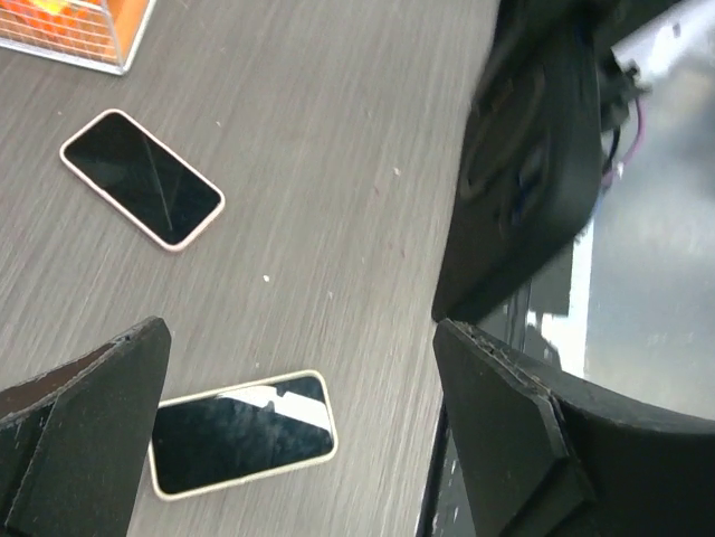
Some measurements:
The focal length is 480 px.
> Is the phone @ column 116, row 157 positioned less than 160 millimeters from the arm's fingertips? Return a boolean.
False
